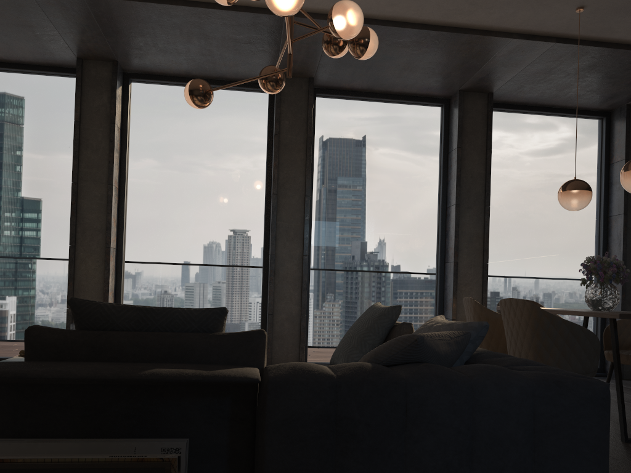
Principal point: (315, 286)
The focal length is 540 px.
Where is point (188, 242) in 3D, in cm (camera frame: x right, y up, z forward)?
(-131, 45, 562)

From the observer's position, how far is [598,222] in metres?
6.21

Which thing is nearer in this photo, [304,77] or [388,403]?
[388,403]

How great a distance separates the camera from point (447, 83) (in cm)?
554

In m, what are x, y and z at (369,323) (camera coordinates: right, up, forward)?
(0.30, -0.20, 3.03)

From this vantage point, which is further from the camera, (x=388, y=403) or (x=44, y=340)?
(x=44, y=340)

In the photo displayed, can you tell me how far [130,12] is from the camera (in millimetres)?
4315

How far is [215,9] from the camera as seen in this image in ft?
13.9

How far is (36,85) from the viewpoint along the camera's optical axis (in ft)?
17.9

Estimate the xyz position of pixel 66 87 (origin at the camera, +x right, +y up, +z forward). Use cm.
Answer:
(-251, 201, 548)

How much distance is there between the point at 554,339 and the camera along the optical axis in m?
3.12

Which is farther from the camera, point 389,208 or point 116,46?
point 389,208

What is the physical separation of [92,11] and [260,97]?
1857 millimetres

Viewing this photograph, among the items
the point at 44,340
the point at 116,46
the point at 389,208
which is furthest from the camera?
the point at 389,208

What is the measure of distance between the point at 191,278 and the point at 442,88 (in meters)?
3.27

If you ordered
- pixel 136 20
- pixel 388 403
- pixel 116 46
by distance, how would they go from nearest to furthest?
pixel 388 403 → pixel 136 20 → pixel 116 46

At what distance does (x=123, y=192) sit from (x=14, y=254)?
4.02ft

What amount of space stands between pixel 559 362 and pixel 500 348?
0.63 metres

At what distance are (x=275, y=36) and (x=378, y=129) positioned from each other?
1.67m

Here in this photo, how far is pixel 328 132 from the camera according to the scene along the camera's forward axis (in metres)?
5.82

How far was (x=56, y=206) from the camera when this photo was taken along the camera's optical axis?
546 cm

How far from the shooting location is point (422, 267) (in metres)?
5.94

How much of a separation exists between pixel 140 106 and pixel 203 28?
1365 millimetres
